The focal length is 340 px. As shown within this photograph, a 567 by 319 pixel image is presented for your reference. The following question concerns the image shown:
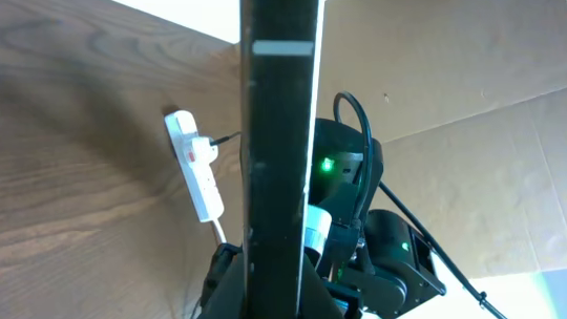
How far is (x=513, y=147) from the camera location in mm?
819

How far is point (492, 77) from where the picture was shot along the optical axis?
0.82m

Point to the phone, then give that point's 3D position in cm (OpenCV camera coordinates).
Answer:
(278, 140), at (-0.1, -0.3, 5.4)

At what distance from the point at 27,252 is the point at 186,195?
10.93 inches

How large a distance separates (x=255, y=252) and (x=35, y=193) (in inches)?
15.62

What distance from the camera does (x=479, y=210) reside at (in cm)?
86.3

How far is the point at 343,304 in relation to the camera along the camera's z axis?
21.4 centimetres

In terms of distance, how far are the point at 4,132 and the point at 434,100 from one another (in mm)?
860

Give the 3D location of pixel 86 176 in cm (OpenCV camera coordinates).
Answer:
(-24.9, 2.2, 42.2)

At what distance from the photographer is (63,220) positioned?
0.38 meters

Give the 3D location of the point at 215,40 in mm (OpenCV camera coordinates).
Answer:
(-182, -319, 899)

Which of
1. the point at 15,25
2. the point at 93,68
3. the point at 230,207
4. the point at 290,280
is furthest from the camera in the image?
the point at 230,207

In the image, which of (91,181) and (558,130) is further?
(558,130)

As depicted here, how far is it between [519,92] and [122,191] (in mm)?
866

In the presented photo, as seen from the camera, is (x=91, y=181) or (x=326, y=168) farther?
(x=91, y=181)

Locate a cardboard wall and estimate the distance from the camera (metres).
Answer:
(460, 119), 0.852 metres

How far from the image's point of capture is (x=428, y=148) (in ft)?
2.90

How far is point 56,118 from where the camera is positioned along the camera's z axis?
0.40 meters

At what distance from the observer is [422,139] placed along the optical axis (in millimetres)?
888
